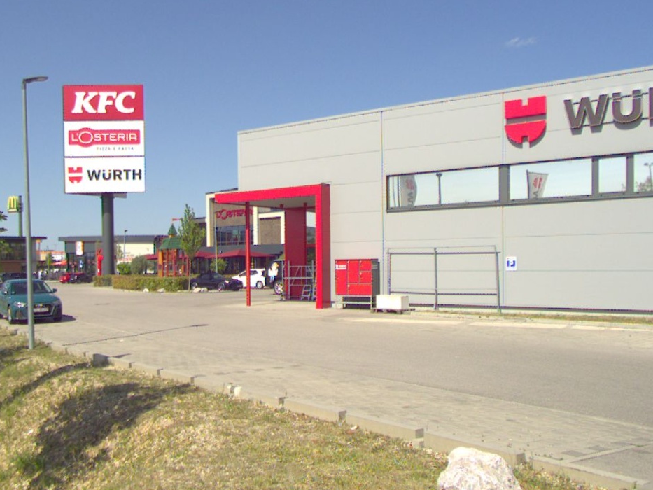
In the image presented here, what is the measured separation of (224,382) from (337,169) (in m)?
16.6

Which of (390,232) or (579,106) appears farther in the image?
(390,232)

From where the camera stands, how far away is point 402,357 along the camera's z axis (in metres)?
13.0

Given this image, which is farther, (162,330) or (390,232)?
(390,232)

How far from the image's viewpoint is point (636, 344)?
14347 mm

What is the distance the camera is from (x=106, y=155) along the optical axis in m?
67.1

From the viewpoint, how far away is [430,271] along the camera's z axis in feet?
77.7

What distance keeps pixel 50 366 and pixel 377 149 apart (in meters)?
14.9

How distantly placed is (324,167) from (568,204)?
8.25 metres

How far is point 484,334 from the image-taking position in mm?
16361

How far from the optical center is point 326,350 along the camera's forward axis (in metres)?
14.1

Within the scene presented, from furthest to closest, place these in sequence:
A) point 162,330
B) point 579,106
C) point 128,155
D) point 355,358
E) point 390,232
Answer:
point 128,155, point 390,232, point 579,106, point 162,330, point 355,358

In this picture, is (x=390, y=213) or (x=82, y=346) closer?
(x=82, y=346)

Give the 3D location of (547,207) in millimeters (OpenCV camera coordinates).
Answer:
(6408, -1030, 21956)

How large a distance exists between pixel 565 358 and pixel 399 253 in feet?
38.9

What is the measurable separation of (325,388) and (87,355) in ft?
19.4

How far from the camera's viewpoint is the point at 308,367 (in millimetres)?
11902

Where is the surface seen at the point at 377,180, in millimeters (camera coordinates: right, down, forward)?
(1683, -2134, 24657)

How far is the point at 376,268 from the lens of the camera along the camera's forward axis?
958 inches

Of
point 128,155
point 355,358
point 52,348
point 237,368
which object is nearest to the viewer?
point 237,368

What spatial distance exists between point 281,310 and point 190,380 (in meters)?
13.8

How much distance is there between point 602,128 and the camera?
839 inches

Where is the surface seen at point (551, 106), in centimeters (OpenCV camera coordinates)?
(647, -389, 2191)
